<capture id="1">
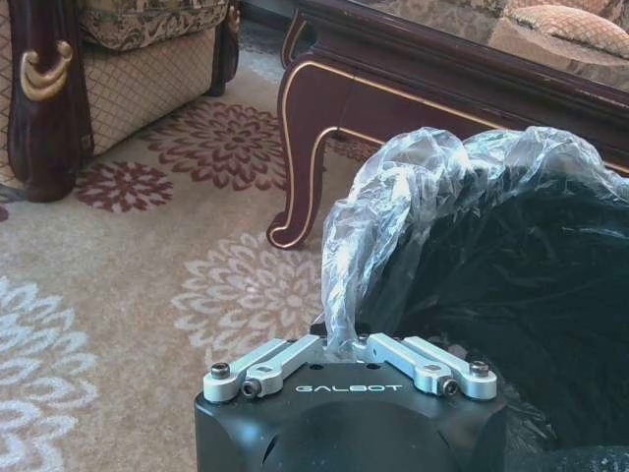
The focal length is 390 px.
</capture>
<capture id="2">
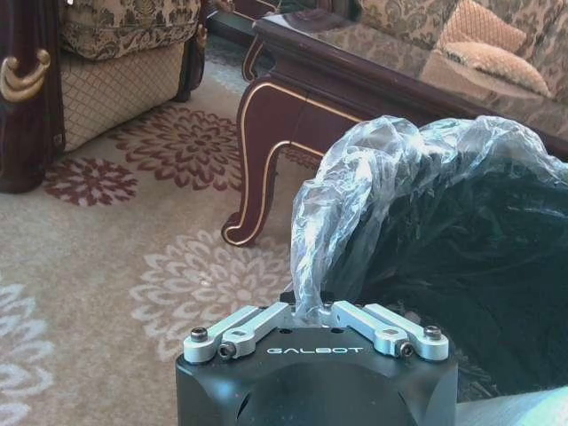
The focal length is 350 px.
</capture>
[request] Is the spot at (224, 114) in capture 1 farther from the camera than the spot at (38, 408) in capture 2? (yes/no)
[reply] Yes
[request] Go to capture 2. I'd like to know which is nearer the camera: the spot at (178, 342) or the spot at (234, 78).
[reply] spot at (178, 342)
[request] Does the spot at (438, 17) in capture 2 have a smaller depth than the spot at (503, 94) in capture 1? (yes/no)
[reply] No
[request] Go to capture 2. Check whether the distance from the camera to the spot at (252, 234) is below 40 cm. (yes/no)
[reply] No
